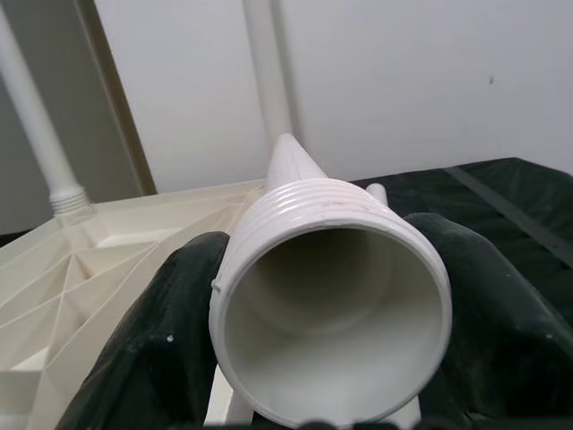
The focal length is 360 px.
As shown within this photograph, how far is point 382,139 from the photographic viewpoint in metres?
0.552

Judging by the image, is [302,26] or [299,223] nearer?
[299,223]

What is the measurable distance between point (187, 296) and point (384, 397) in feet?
0.133

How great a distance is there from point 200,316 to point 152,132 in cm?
57.4

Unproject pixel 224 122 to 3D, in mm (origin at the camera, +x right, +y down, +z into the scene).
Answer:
(-96, -136, 562)

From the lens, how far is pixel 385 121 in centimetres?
54.6

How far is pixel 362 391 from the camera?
0.228 feet

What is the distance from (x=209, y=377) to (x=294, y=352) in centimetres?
2.1

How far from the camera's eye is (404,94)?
0.536 meters

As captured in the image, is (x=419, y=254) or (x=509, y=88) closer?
(x=419, y=254)

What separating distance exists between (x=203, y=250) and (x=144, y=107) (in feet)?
1.861

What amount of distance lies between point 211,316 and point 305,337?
2.8 centimetres

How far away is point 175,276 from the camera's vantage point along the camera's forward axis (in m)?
0.067

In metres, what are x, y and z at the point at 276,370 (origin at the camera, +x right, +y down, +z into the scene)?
(-0.002, 0.032, 0.073)

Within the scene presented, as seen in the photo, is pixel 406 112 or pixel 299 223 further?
pixel 406 112

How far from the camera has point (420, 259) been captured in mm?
62

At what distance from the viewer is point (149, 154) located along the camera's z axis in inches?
23.16

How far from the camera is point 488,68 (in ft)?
1.706

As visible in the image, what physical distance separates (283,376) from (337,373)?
0.011m

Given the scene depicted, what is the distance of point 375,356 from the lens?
0.073m

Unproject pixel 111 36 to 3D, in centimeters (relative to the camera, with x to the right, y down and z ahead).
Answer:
(-27.1, -26.9, 56.0)
